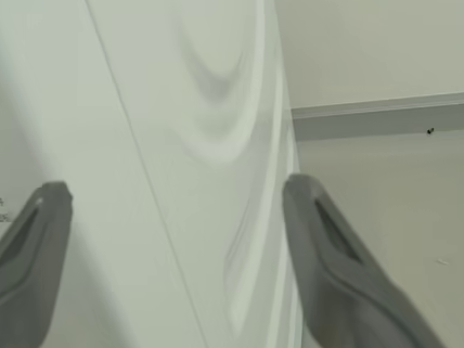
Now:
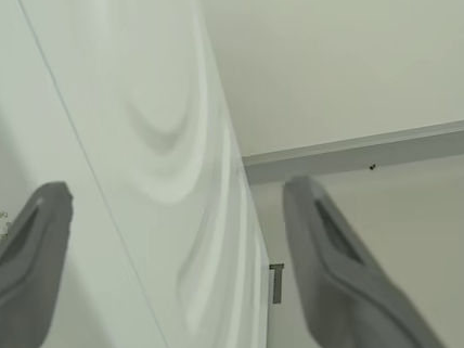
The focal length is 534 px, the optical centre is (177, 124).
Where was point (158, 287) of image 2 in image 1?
[204, 280]
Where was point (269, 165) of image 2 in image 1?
[315, 121]
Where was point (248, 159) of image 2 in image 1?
[296, 113]
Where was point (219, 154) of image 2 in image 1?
[271, 109]
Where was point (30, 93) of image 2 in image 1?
out of view
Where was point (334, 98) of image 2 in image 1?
[398, 50]
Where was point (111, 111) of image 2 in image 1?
[157, 37]
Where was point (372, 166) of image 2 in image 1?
[428, 130]
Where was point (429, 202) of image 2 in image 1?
out of view
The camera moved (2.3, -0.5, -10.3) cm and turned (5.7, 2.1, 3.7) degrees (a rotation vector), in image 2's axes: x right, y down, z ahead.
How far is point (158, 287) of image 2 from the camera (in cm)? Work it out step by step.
Match in image 1: (204, 280)
Lens distortion: small
Without the rotation = (204, 280) rotated by (-5.7, -2.1, -3.7) degrees = (197, 338)
Parallax in y = 338 - 287 = 51 px
Pixels from centre = 338 - 124 = 214 px
Depth = (focal length × move down - pixels from centre × move ahead) / parallax = (534 × (-0.5) - 214 × (-10.3)) / 51 = (-267 - (-2204.2)) / 51 = 1937.2 / 51 = 38.0 cm
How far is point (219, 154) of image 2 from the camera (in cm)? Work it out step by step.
Match in image 1: (271, 109)
Lens distortion: small
Without the rotation = (271, 109) rotated by (-5.7, -2.1, -3.7) degrees = (252, 157)
Parallax in x = 252 - 219 = 33 px
Pixels from centre = 252 - 177 = 75 px
Depth = (focal length × move right - pixels from centre × move ahead) / parallax = (534 × 2.3 - 75 × (-10.3)) / 33 = (1228.2 - (-772.5)) / 33 = 2000.7 / 33 = 60.6 cm
